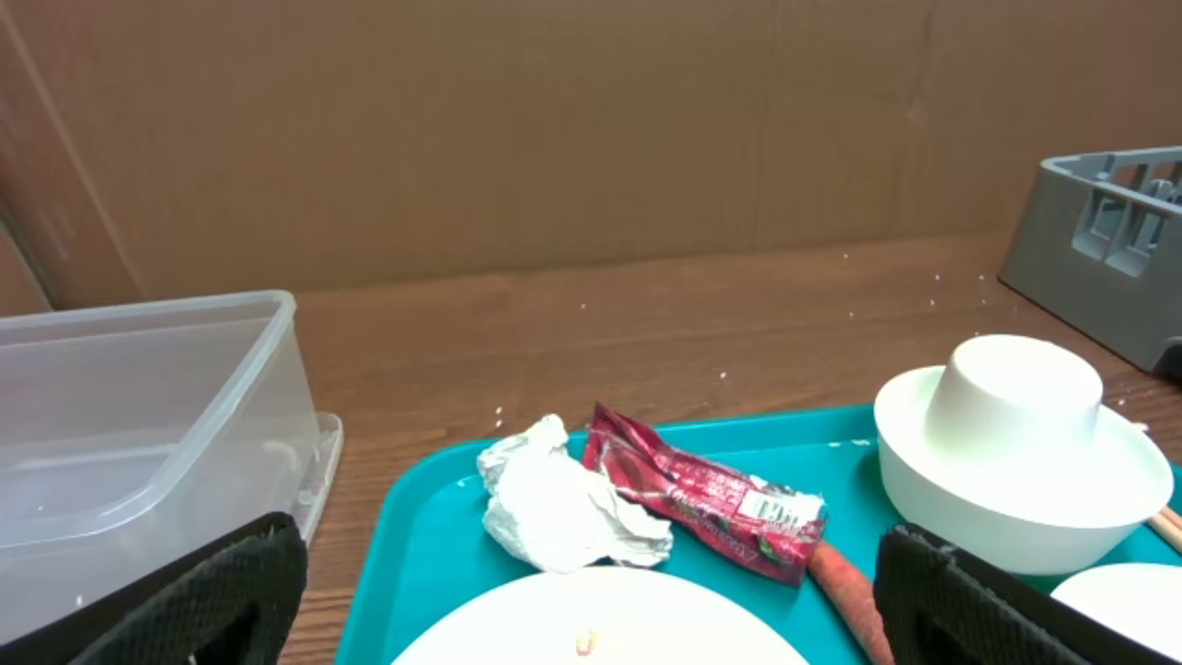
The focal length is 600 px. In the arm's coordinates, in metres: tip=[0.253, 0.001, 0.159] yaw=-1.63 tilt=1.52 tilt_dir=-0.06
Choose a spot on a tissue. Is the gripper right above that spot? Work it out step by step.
Tissue: at (553, 499)
Going straight down, the gripper lands: below the picture
Gap right in the picture: about -0.027 m
Gap up in the picture: about 0.147 m
Picture right, in the arm's axes = (cos(yaw), sin(yaw)) = (cos(-1.63), sin(-1.63)) = (-0.059, -0.998)
Picture up, in the arm's axes = (-sin(yaw), cos(yaw)) = (0.998, -0.059)
Move = gap right * picture right + gap up * picture up = -0.027 * (-0.059, -0.998) + 0.147 * (0.998, -0.059) = (0.148, 0.018) m
Target = tip + move = (0.253, 0.001) + (0.148, 0.018) = (0.401, 0.019) m
Length of the move = sqrt(0.148^2 + 0.018^2) = 0.149 m
Lined up (within 0.02 m)? 0.149 >= 0.02, so no
